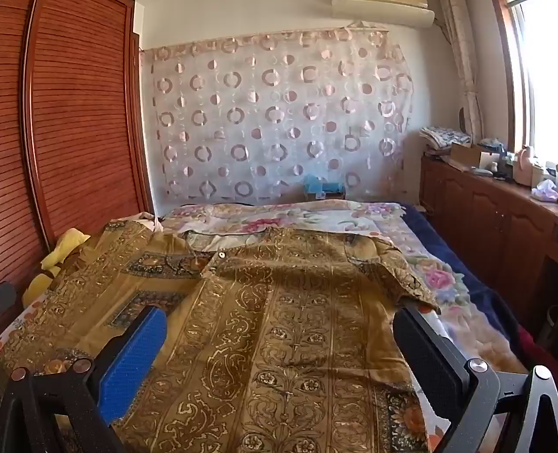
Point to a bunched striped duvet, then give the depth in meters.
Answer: Not in this picture
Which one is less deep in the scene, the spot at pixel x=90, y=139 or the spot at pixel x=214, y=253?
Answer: spot at pixel x=214, y=253
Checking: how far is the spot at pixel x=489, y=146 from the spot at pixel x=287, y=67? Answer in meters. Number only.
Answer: 1.64
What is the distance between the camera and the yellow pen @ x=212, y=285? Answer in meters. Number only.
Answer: No yellow pen in view
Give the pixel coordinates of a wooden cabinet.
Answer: x=499, y=214
